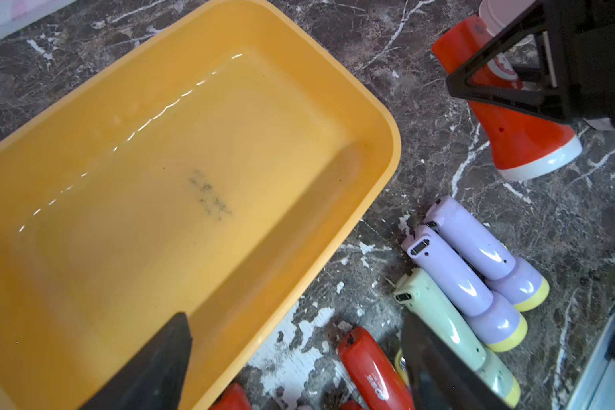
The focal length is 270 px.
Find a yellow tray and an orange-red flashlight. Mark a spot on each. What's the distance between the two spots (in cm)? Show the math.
Yellow tray: at (128, 246), depth ≈ 26.5 cm
Orange-red flashlight: at (518, 135), depth ≈ 18.2 cm
Gap across the image ≈ 32.9 cm
Depth gap = 26.5 - 18.2 = 8.3 cm
Total distance = √(gap across the image² + depth gap²) = √(32.9² + 8.3²) = 33.9 cm
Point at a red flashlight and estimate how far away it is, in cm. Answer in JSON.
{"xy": [363, 359], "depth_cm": 23.2}
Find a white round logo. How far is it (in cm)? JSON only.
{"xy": [501, 64], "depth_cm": 18.4}
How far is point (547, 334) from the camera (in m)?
0.292
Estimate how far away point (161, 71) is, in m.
0.276
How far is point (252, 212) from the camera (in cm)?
28.8
